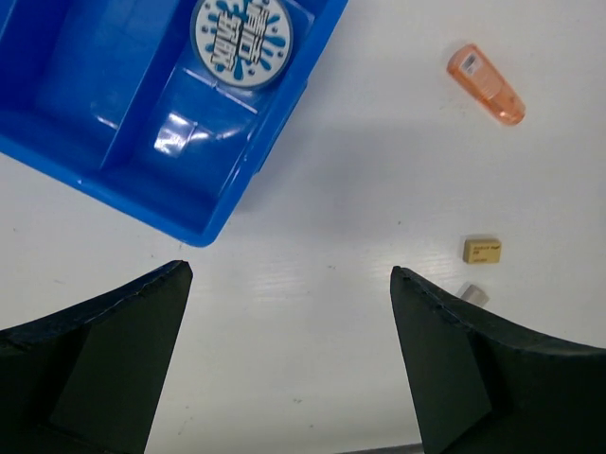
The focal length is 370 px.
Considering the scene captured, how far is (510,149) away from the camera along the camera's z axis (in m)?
0.347

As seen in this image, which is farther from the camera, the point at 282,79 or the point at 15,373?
the point at 282,79

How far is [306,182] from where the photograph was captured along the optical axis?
1.103 feet

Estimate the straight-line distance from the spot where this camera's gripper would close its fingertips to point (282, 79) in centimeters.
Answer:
14.1

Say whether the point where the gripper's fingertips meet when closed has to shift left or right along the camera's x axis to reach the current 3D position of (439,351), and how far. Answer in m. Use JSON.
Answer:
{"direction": "right", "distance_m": 0.041}

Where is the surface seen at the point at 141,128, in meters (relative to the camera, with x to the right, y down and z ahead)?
(-0.131, -0.083, 0.301)

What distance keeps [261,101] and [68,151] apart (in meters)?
0.148

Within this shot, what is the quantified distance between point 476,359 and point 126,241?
1.071ft

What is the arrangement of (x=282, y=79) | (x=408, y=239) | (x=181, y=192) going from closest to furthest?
(x=282, y=79)
(x=181, y=192)
(x=408, y=239)

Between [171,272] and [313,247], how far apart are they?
0.755 ft

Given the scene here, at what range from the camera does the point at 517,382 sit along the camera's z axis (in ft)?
0.198

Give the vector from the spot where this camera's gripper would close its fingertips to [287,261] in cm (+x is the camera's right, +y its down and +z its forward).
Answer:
(-0.9, 1.3, 20.8)

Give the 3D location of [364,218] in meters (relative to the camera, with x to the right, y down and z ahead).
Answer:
(0.058, -0.011, 0.352)

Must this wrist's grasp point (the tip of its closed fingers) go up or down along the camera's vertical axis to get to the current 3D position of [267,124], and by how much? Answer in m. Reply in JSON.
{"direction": "up", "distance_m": 0.085}

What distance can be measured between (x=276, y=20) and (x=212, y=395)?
357 mm

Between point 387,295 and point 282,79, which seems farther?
point 387,295

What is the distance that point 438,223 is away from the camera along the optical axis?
361 millimetres

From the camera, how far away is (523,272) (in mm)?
388

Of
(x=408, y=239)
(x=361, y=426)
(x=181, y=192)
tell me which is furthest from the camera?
(x=361, y=426)

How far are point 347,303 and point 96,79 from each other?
11.66 inches

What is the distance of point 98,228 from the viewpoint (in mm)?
330

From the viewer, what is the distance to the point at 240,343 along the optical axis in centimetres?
37.8

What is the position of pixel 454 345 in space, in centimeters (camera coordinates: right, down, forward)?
(3.5, 2.7, 8.6)

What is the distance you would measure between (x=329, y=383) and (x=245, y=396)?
91 mm

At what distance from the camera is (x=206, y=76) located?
0.298 m

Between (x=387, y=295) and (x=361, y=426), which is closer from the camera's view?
(x=387, y=295)

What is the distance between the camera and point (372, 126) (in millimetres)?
328
